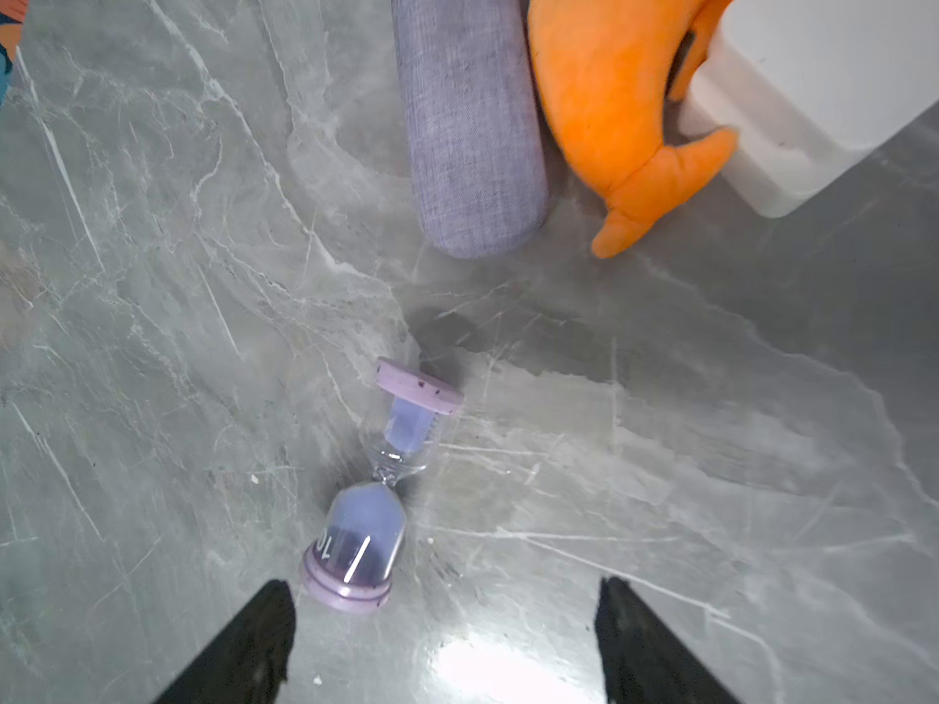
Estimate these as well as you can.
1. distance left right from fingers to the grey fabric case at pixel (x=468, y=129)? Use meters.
Right: 0.013m
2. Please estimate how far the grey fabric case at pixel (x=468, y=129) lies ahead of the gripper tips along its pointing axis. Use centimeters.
Around 14.3cm
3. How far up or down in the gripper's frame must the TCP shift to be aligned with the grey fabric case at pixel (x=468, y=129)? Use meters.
Up: 0.092m
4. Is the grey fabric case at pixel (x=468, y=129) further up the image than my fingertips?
Yes
